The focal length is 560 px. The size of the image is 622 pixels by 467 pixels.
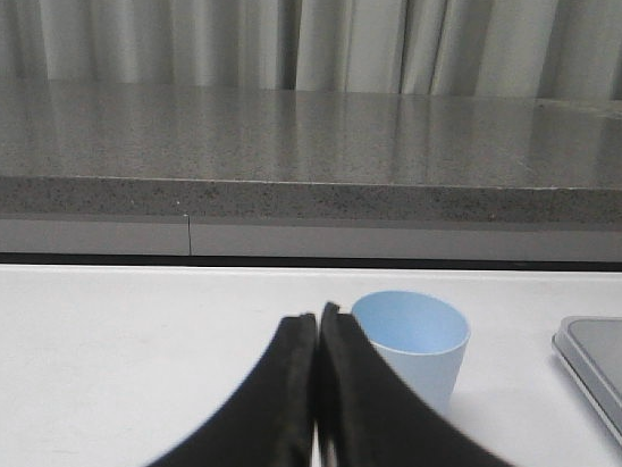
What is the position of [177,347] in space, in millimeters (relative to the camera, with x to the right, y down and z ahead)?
(-108, 92, 455)

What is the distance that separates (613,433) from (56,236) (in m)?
0.519

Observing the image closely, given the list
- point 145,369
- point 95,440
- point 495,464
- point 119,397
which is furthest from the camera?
point 145,369

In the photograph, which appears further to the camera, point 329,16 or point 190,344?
point 329,16

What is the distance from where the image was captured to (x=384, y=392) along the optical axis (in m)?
0.084

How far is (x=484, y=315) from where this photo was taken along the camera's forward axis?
51.9cm

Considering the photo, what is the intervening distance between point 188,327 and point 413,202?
0.252 m

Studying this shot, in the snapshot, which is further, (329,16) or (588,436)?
(329,16)

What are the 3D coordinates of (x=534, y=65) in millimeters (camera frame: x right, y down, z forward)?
(469, -353, 1166)

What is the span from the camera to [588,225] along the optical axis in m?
0.589

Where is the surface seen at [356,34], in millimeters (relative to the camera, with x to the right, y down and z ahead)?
(93, -403, 1124)

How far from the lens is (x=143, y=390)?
0.405 meters

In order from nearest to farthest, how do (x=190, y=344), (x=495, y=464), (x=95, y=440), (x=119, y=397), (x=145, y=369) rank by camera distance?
(x=495, y=464)
(x=95, y=440)
(x=119, y=397)
(x=145, y=369)
(x=190, y=344)

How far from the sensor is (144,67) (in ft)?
3.627

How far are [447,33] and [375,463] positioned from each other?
1.168 metres

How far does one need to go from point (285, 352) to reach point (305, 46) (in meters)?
1.090

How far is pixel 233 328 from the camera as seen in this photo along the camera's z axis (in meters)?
0.482

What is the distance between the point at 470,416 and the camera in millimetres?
392

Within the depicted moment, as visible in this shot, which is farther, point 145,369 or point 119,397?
point 145,369

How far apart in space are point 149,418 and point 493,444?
0.747 ft

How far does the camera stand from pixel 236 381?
1.374 feet

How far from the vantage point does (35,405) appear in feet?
1.269

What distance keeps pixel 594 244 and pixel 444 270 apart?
167mm
